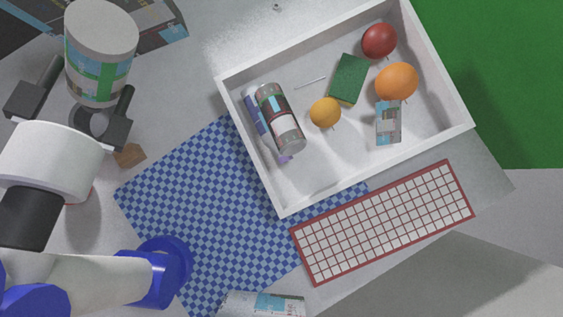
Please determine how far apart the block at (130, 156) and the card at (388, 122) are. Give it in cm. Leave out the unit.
52.8
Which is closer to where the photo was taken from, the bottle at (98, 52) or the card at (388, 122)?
bottle
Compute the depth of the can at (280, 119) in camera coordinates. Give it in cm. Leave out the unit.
49.5
